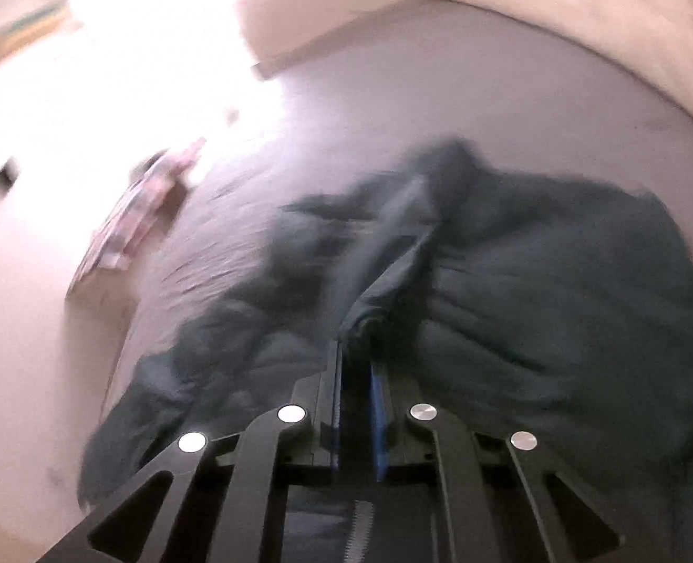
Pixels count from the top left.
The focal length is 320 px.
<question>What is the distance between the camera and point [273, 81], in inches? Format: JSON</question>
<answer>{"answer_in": 49.9}</answer>
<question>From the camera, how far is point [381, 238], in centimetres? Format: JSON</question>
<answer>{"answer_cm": 28.8}</answer>
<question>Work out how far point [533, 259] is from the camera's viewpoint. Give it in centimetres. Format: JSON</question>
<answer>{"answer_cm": 20.6}</answer>
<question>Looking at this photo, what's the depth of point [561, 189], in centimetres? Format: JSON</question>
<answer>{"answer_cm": 22.6}</answer>
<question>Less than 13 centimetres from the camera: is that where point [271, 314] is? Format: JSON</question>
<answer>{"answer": false}</answer>
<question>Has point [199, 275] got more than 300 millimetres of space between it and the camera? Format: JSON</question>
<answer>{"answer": true}</answer>
